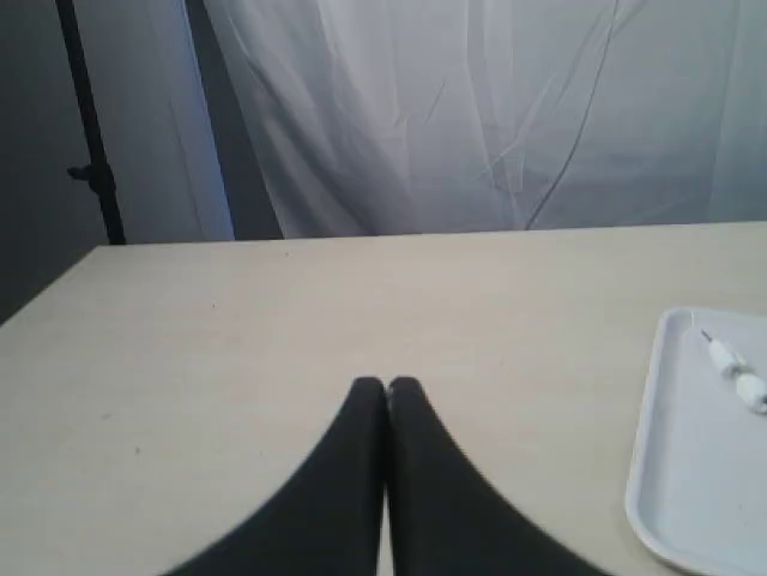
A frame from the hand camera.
Find: distance between gripper tips and the tray seen at x=696, y=492. Answer in millimetres. 302
